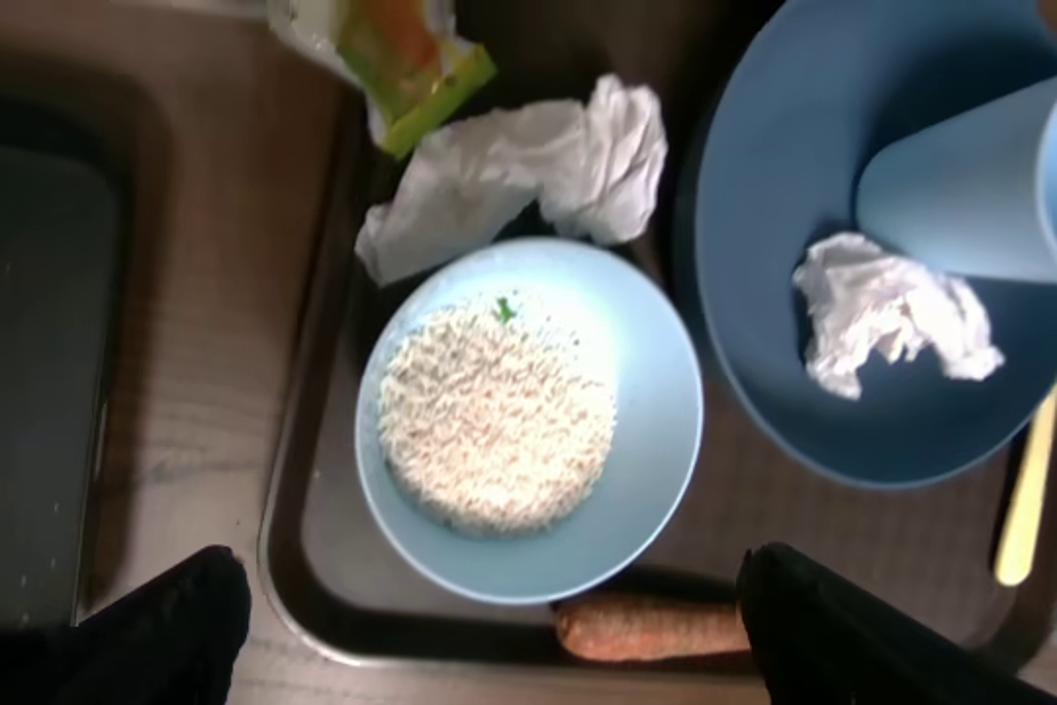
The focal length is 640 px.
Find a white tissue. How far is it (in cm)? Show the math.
Pixel: (891, 306)
Endpoints: (813, 321), (976, 296)
Apparent span = √((976 - 813)² + (321 - 296)²) = 165 px
Physical span ≈ 6.6 cm
Depth = focal length · physical span / apparent span = 640 · 6.6 / 165 = 25.6 cm
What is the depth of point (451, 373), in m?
0.231
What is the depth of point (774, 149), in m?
0.274
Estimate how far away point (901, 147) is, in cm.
26.7
